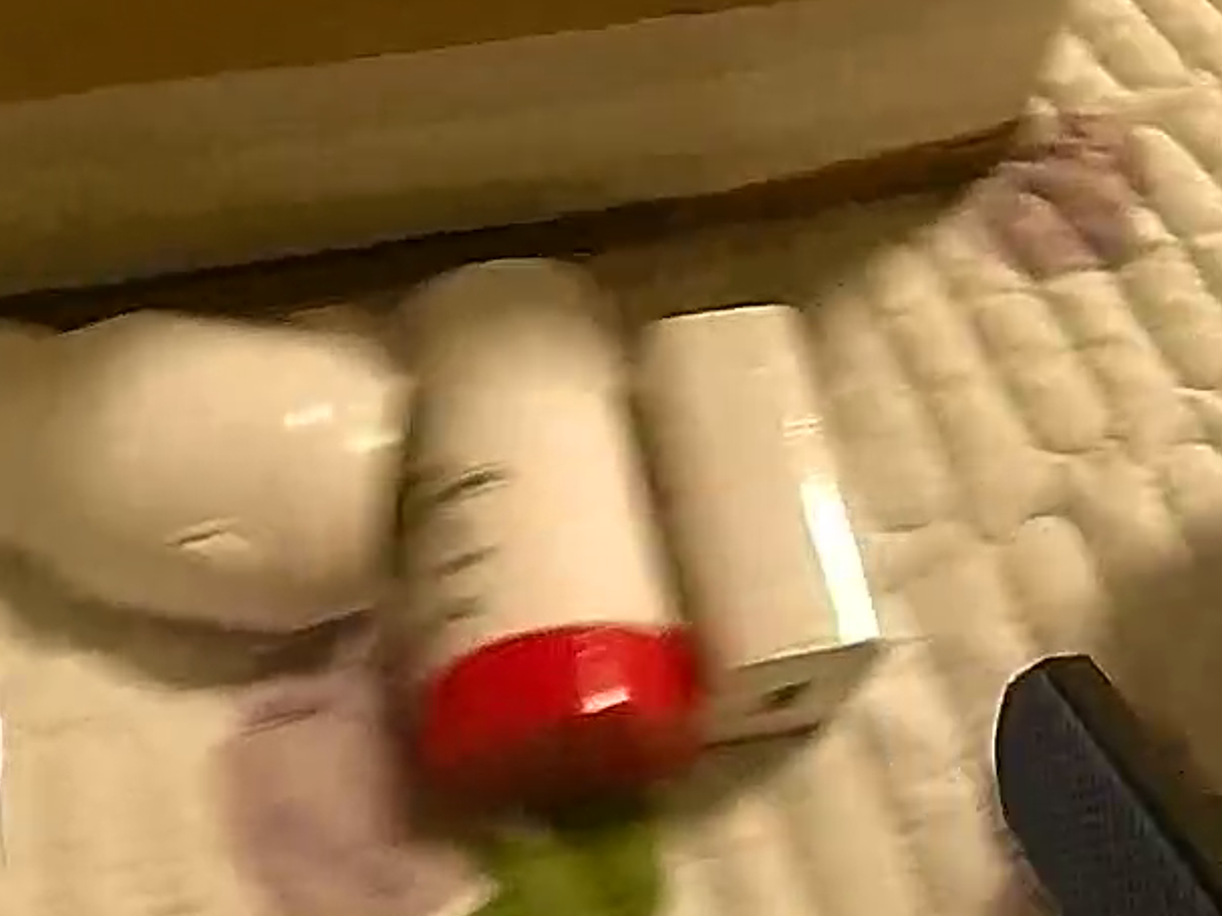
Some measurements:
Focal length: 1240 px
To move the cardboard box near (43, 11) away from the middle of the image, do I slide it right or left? left
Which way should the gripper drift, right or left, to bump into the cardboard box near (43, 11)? left
